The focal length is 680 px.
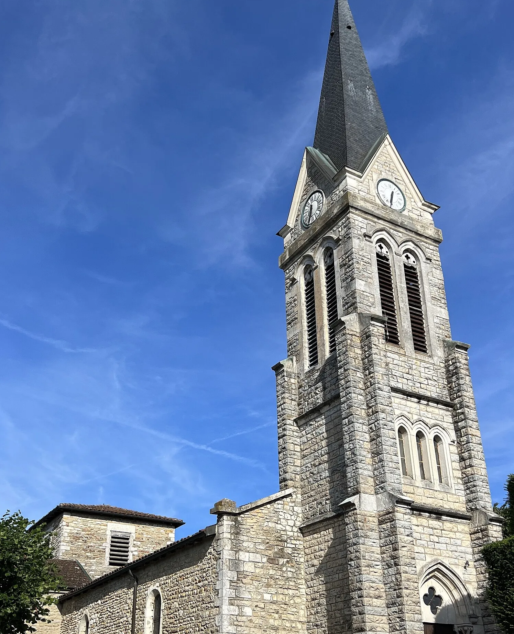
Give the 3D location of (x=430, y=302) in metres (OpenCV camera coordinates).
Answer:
(5.96, -0.48, 23.52)

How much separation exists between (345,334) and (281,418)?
3.84 meters

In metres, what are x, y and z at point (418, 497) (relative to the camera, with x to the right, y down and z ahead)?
(4.51, 5.06, 18.89)

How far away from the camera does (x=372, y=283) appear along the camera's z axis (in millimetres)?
22262

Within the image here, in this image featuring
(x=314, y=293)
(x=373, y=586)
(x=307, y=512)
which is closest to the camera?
(x=373, y=586)

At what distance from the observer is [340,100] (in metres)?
27.8

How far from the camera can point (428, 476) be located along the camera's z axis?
1971 centimetres

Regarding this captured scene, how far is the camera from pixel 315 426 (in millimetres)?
21228

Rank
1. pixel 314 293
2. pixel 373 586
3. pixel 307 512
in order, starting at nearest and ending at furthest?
pixel 373 586 < pixel 307 512 < pixel 314 293

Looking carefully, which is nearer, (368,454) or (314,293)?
(368,454)

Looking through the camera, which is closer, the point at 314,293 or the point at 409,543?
the point at 409,543

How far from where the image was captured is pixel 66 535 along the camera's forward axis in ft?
100

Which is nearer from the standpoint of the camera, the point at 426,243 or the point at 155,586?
the point at 155,586

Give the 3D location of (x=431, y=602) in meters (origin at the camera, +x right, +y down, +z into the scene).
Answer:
(4.60, 7.53, 17.68)

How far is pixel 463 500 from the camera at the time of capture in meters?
19.8

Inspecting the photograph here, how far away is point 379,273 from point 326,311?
7.17 feet

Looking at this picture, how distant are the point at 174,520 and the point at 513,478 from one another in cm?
2178

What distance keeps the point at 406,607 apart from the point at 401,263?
38.6 ft

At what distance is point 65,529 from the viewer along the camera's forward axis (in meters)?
30.7

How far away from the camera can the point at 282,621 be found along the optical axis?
1808 centimetres

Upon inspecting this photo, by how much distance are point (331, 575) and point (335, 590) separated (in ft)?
1.37

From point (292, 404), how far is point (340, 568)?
6.05 metres

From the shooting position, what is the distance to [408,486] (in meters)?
18.9
